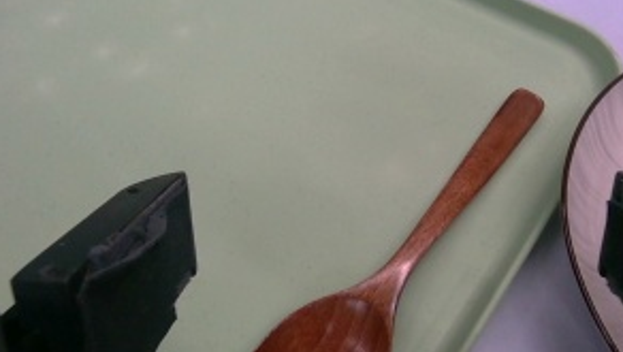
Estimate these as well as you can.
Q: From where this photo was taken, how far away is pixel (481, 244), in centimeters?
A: 17.4
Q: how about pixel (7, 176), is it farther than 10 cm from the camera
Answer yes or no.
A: yes
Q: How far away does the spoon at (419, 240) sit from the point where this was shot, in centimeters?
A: 16.9
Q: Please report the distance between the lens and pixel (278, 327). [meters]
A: 0.159
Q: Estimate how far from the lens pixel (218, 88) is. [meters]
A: 0.231
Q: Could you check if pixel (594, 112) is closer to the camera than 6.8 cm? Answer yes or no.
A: no
